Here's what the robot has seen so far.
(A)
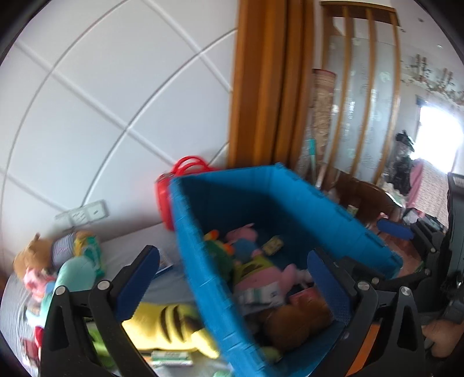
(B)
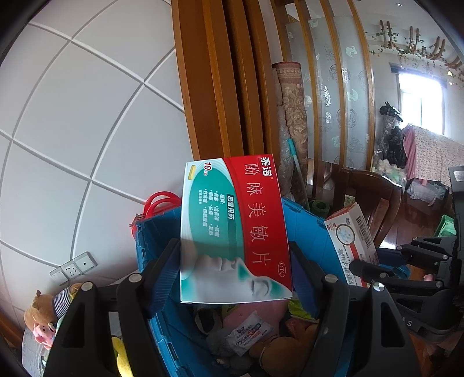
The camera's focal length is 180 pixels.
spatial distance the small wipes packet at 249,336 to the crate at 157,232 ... 402mm
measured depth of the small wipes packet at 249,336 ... 321mm
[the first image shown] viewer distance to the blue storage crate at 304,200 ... 554mm
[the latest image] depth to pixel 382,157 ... 2238mm
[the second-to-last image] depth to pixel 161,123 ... 627mm
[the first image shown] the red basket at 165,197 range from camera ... 638mm
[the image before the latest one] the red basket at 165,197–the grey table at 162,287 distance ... 328mm
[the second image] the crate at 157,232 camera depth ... 517mm
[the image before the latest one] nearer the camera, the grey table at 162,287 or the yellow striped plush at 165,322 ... the yellow striped plush
